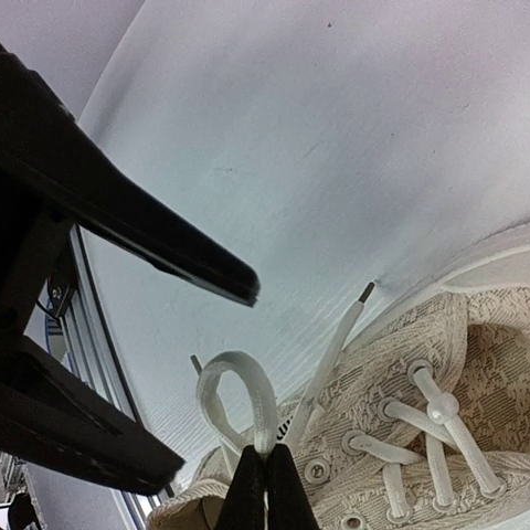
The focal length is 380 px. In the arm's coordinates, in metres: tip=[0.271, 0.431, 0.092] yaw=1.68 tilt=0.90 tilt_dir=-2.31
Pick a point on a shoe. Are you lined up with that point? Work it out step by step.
Shoe: pixel (476, 402)
Going straight down, the gripper lands at: (276, 456)
Offset right in the image ≈ 0.042 m
Offset up in the image ≈ 0.006 m
Image right, in the arm's axes = (cos(yaw), sin(yaw)) = (cos(1.68), sin(1.68)) = (-0.109, 0.994)
Image up, in the arm's axes = (-sin(yaw), cos(yaw)) = (-0.994, -0.109)
Move = offset right × image right + offset up × image up = 0.042 × (-0.109, 0.994) + 0.006 × (-0.994, -0.109) = (-0.011, 0.041) m
Target = tip + move = (0.271, 0.431) + (-0.011, 0.041) = (0.260, 0.472) m
Length of the move = √((-0.011)² + 0.041²) = 0.042 m
Lined up (within 0.02 m)? 0.042 ≥ 0.02, so no
